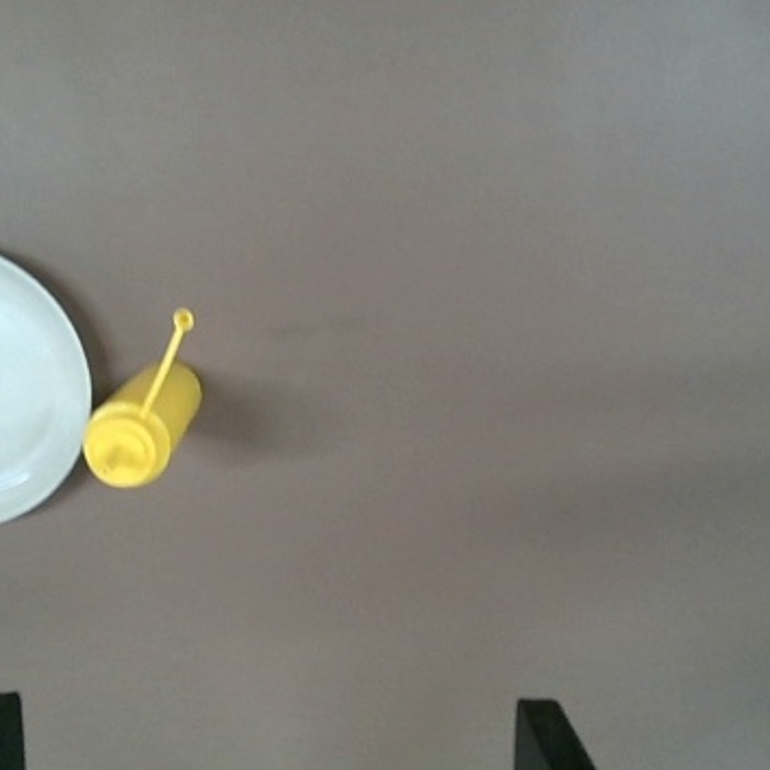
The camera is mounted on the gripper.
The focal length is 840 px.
the yellow squeeze bottle seen at (135, 431) depth estimate (centimetres)	44.5
the yellow squeeze bottle seen at (135, 431) side relative to gripper (left/right)	left
Wrist-cam up/down from the gripper axis toward the yellow squeeze bottle seen at (135, 431)	up
